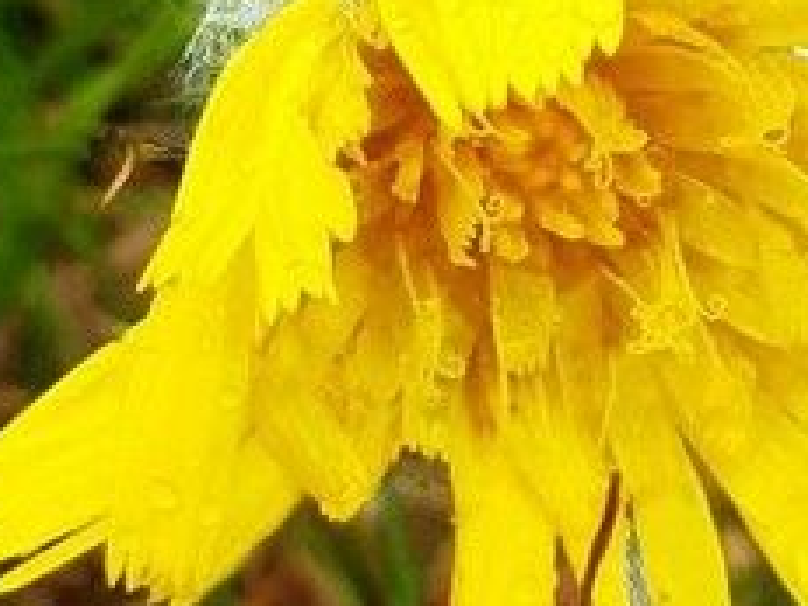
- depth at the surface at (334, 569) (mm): 190
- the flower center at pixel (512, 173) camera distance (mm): 148
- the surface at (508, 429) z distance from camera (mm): 148
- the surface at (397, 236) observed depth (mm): 148
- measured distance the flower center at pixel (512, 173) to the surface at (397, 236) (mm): 5
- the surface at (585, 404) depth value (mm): 150
